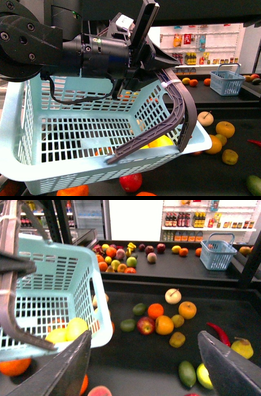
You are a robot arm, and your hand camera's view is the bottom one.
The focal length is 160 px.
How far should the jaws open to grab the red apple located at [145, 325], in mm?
80 mm.
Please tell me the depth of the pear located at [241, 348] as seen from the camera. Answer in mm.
609 mm.
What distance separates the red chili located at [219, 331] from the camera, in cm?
73.7 cm.
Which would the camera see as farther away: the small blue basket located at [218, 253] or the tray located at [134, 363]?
The small blue basket.
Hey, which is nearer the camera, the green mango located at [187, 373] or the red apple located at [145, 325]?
The green mango.
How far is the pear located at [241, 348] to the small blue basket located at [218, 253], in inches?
34.9 in.
